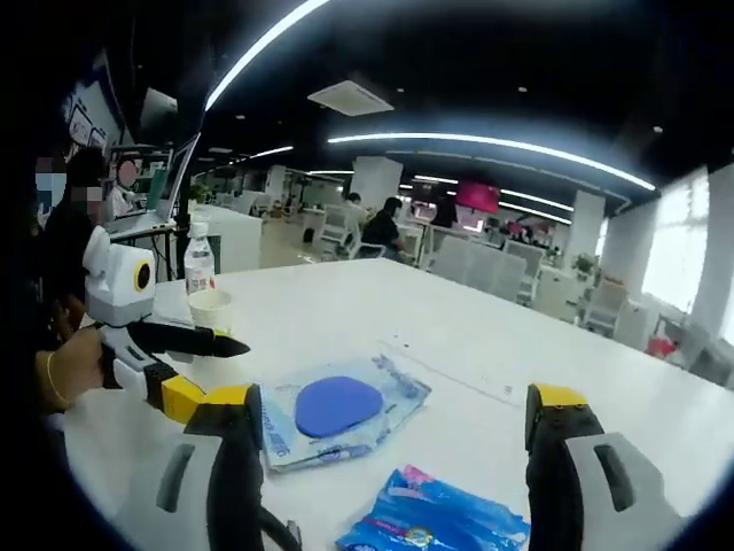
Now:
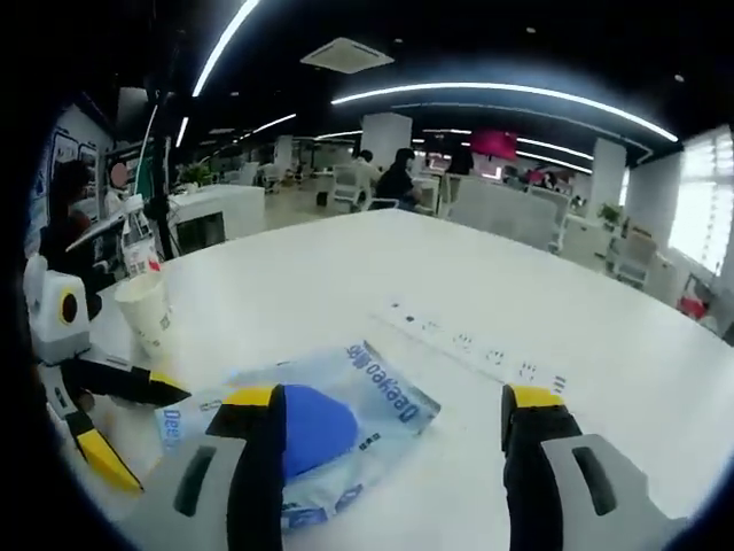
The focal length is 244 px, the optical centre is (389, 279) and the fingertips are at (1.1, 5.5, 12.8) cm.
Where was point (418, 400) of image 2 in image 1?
[419, 386]
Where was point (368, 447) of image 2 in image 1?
[390, 411]
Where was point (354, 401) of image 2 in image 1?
[380, 386]
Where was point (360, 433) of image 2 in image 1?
[385, 404]
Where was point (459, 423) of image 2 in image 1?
[442, 405]
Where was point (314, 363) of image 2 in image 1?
[350, 364]
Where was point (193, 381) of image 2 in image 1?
[257, 375]
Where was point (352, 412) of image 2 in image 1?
[381, 392]
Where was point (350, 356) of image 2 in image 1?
[374, 362]
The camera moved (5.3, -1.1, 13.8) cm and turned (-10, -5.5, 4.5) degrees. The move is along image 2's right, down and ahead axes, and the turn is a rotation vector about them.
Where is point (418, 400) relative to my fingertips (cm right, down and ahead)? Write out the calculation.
Match in image 1: (419, 386)
Lens distortion: small
With the camera's turn undone = (419, 386) rotated by (10, 5.5, -4.5) degrees = (447, 336)
Disparity in y = 336 - 400 = -64 px
Pixels from centre = 336 - 279 = 57 px
Depth = (focal length * move down - pixels from centre * move ahead) / disparity = (244 * (-1.1) - 57 * 13.8) / (-64) = (-268.4 - 786.6) / (-64) = -1055 / (-64) = 16.5 cm
Right of the camera ≈ 2.2 cm
Down from the camera ≈ 9.0 cm
From the fingertips = (right, down, depth) - fingertips = (2.2, 9.0, 16.5) - (1.1, 5.5, 12.8) = (1.1, 3.5, 3.7) cm
Would the fingertips close on that exact spot? no
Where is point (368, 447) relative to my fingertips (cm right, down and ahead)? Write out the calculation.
Match in image 1: (390, 411)
Lens distortion: too large to triangulate
Depth by eye ≈ 14.3 cm
Right of the camera ≈ -1.5 cm
Down from the camera ≈ 12.0 cm
From the fingertips = (right, down, depth) - fingertips = (-1.5, 12.0, 14.3) - (1.1, 5.5, 12.8) = (-2.6, 6.5, 1.5) cm
Would the fingertips close on that exact spot? no
